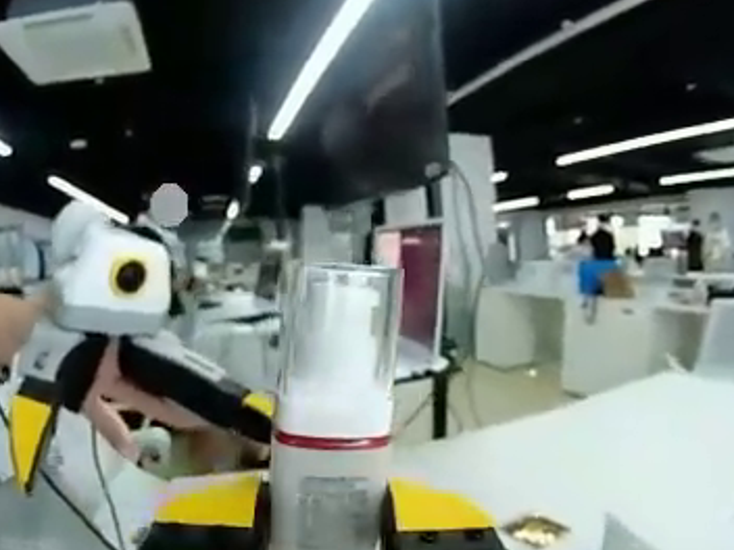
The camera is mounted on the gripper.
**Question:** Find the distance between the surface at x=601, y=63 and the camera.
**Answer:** I'd say 320.9 centimetres.

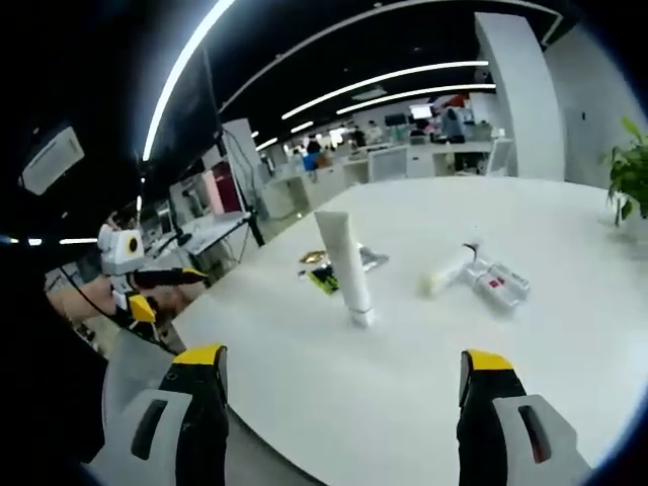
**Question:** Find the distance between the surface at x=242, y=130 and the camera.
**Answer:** I'd say 409.9 centimetres.

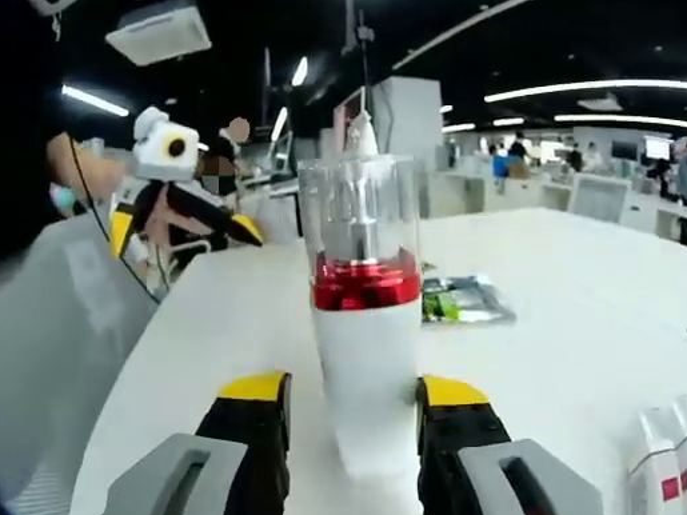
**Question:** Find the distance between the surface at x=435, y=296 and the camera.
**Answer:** I'd say 33.1 centimetres.

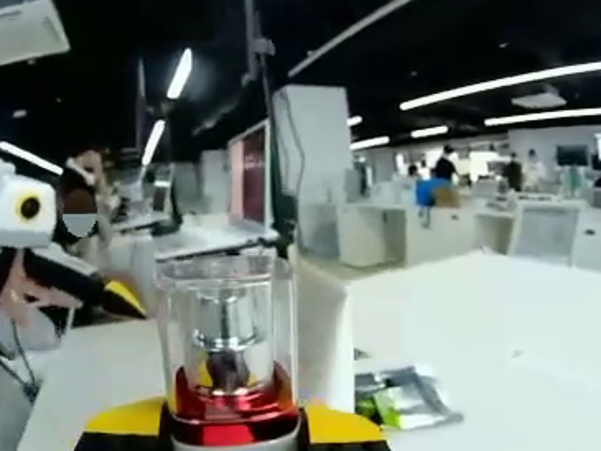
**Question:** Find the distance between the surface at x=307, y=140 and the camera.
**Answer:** I'd say 481.8 centimetres.

